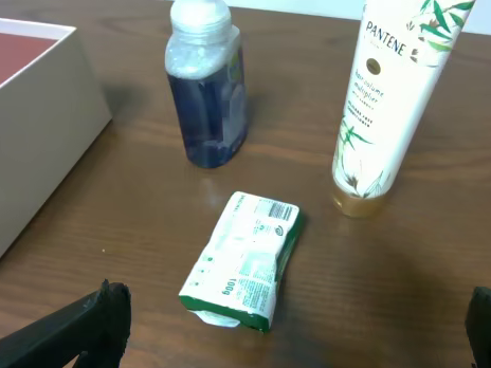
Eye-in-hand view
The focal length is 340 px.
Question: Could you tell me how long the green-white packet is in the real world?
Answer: Around 86 mm, longest side.

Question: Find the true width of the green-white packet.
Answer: roughly 51 mm

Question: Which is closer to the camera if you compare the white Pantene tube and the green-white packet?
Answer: That would be the white Pantene tube.

